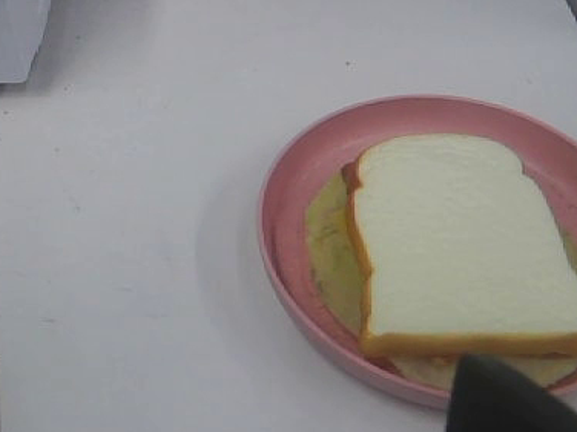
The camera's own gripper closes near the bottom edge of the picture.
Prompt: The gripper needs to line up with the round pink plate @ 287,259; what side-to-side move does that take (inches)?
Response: Approximately 1.7 in to the right.

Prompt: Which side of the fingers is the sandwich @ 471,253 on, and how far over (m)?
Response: It comes to 0.130 m to the right.

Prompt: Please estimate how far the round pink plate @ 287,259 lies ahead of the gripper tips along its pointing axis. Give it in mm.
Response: The round pink plate @ 287,259: 288 mm.

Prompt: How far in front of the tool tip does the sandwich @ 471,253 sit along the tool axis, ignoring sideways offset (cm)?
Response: 24.7 cm forward.

